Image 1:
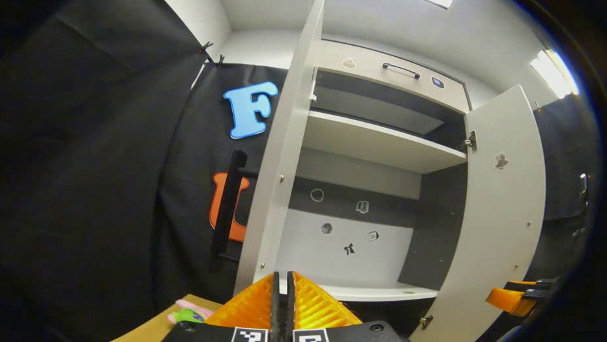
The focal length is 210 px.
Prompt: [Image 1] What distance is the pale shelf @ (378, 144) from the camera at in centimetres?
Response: 51.7 cm

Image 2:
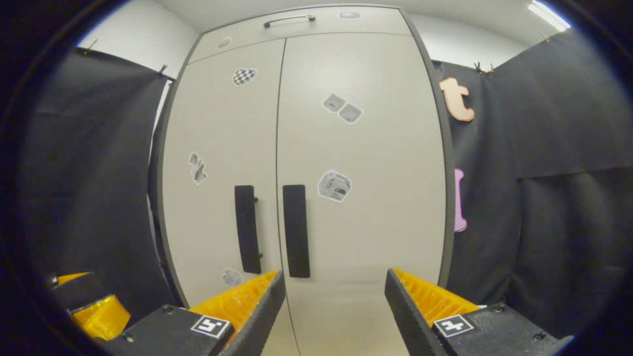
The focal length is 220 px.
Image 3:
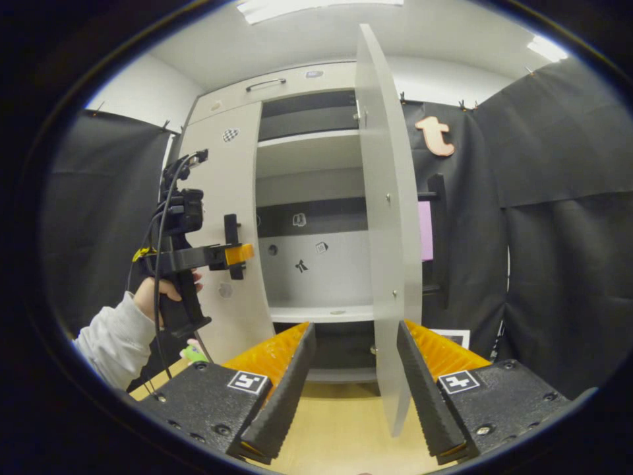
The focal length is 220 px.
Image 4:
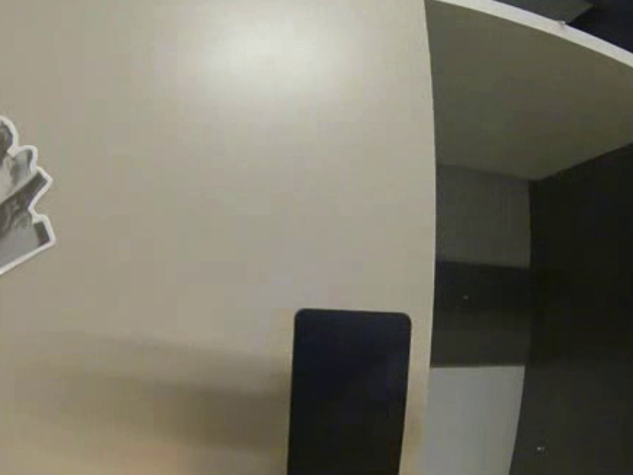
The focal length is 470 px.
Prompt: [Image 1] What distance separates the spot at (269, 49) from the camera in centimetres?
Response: 153.7 cm

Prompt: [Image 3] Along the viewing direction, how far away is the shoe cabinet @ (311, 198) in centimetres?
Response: 69.6 cm

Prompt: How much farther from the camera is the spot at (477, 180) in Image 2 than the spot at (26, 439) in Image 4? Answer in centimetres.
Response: 61.6 cm

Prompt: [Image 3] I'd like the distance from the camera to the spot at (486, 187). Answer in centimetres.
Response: 76.0 cm

